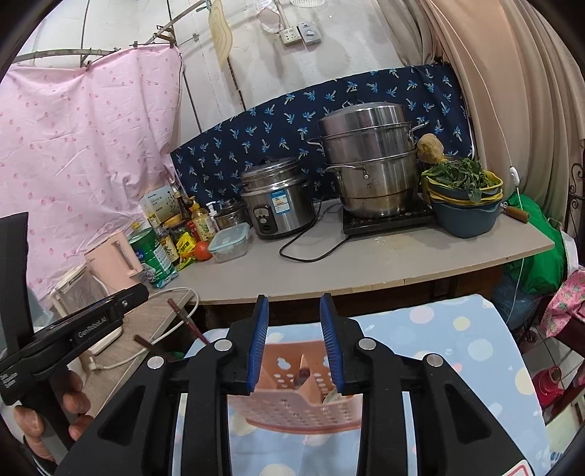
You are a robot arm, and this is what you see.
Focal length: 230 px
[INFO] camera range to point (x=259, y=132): 910mm
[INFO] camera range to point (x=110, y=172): 704mm
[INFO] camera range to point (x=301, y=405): 195mm
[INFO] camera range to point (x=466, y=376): 219mm
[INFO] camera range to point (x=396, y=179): 555mm
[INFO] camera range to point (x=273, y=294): 528mm
